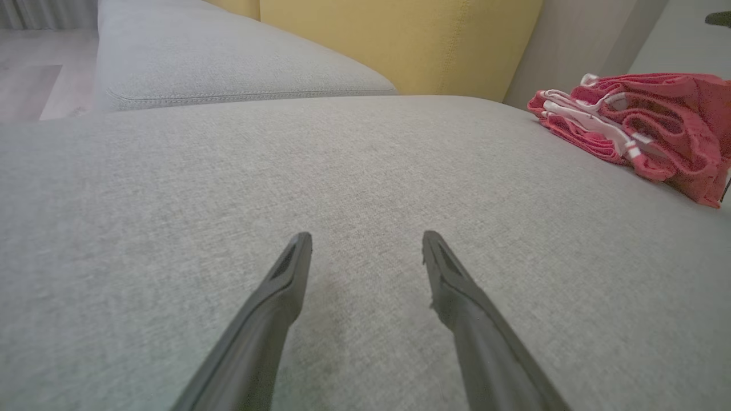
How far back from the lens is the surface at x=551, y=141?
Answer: 320 mm
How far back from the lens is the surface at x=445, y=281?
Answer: 81 mm
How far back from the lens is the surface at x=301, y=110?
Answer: 259 mm
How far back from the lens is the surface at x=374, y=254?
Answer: 125 mm
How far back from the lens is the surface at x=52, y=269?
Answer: 93 mm
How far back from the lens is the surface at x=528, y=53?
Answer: 715 mm
